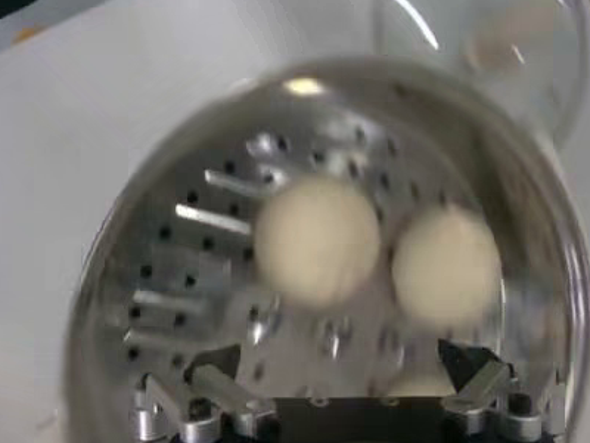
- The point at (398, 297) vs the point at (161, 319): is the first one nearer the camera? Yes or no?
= no
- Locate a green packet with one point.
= no green packet in this image
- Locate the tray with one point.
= (177, 293)
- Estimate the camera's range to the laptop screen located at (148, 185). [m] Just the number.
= laptop screen not visible
